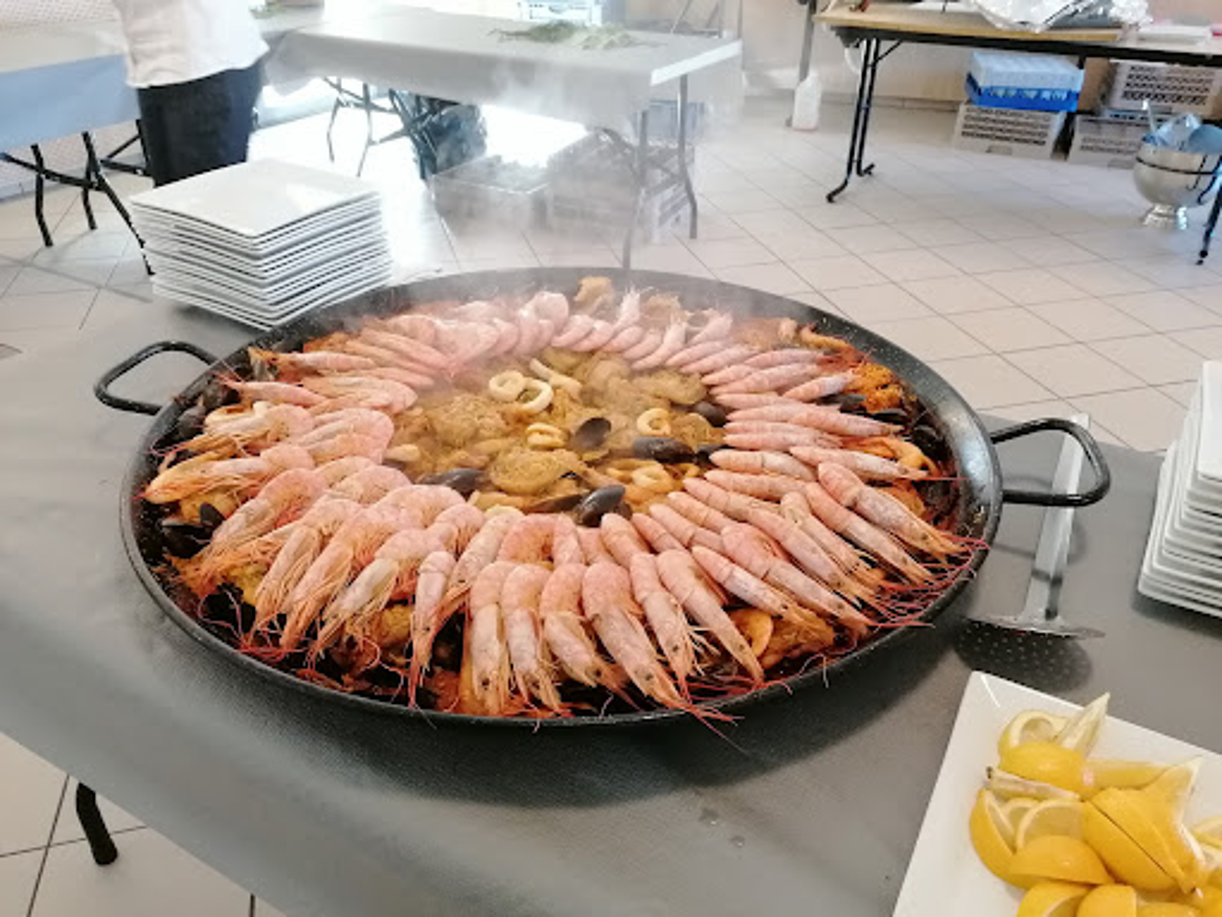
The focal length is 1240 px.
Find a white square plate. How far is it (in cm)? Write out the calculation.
Pixel: (256, 197)
Edges: (132, 204), (375, 189)
Size in the image = √((375 - 132)² + (204 - 189)²) = 243 px
True size ≈ 28.6 cm
Distance = focal length × true size / size in the image = 1240 × 28.6 / 243 = 145.9 cm
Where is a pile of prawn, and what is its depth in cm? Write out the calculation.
Pixel: (545, 574)
Edges: (165, 524), (982, 545)
Size in the image = √((982 - 165)² + (545 - 524)²) = 817 px
True size ≈ 64.9 cm
Distance = focal length × true size / size in the image = 1240 × 64.9 / 817 = 98.5 cm
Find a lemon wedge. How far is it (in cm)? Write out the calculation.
Pixel: (1058, 863)
Edges: (1010, 860), (1106, 870)
Size in the image = √((1106 - 1010)² + (870 - 860)²) = 97 px
True size ≈ 5.7 cm
Distance = focal length × true size / size in the image = 1240 × 5.7 / 97 = 72.9 cm
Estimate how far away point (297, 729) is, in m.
0.88
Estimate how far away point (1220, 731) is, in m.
0.88
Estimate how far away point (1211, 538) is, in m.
0.94
